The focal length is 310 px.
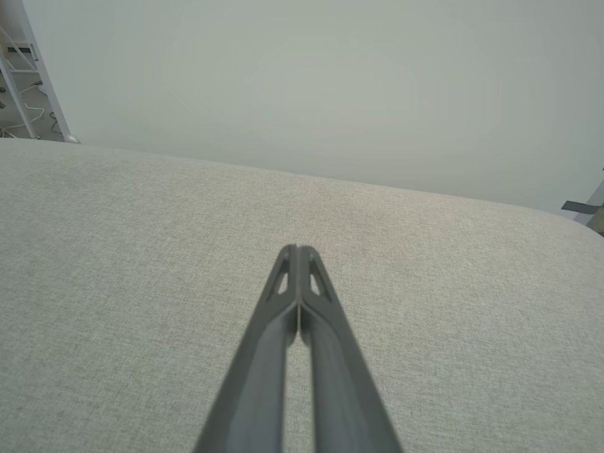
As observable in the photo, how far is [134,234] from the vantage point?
1.003ft

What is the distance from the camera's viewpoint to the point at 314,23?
51.4 centimetres

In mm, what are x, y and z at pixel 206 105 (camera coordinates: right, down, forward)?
(-201, -254, 639)

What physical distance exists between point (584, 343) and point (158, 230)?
1.323ft

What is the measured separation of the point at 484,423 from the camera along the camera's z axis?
20.4 centimetres

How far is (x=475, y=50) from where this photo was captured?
1.633 ft

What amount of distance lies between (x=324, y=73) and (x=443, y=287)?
43.5 centimetres

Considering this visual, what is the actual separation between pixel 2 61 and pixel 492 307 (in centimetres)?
172.0

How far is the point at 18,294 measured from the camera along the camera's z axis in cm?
24.2

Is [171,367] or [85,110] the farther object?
[85,110]

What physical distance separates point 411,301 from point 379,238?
0.087 metres

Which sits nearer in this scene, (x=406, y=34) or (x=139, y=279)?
(x=139, y=279)

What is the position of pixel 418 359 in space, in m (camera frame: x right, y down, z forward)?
(0.086, 0.099, 0.233)

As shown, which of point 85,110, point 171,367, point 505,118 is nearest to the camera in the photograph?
point 171,367

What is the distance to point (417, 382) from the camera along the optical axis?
22.0cm

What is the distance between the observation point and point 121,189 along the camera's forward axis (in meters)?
0.370

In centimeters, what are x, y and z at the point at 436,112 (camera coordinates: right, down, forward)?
(24.2, -20.6, 56.5)

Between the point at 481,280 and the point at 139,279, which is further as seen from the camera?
the point at 481,280

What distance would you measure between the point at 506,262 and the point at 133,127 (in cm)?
76.7

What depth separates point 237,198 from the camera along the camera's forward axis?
37.9 cm

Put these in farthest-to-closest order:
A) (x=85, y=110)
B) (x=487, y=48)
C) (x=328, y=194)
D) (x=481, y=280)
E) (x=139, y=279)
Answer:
(x=85, y=110)
(x=487, y=48)
(x=328, y=194)
(x=481, y=280)
(x=139, y=279)

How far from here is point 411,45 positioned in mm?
509

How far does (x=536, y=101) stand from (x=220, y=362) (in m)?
0.628
